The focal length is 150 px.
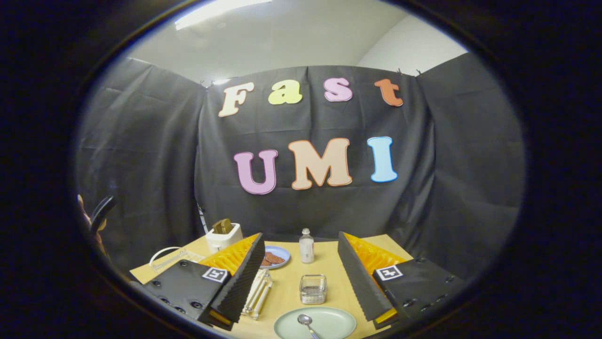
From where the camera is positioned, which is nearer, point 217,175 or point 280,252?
point 280,252

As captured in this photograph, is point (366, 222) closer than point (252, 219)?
Yes

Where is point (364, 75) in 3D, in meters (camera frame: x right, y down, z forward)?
(0.438, -0.828, 0.820)

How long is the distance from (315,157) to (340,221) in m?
0.450

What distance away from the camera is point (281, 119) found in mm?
888

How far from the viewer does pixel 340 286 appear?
15.50 inches

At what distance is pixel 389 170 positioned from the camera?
0.805 m

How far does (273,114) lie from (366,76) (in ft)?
2.451

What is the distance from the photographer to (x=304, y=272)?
496 mm

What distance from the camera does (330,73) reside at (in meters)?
0.856

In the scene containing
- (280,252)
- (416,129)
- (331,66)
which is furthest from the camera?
(331,66)

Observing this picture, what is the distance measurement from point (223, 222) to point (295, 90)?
3.232 ft

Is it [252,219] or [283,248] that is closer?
[283,248]

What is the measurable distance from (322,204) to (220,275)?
824 millimetres

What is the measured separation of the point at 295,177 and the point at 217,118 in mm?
786

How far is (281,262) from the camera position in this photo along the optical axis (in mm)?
548

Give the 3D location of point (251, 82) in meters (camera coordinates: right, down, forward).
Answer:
(-0.402, -0.821, 0.932)

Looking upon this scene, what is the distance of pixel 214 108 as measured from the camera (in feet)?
3.114

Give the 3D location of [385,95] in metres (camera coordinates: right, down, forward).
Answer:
(0.560, -0.629, 0.807)

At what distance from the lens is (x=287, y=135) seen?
34.73 inches

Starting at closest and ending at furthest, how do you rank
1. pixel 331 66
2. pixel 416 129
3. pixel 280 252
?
1. pixel 280 252
2. pixel 416 129
3. pixel 331 66

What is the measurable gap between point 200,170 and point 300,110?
0.872 metres

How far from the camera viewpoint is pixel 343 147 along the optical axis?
2.762 feet
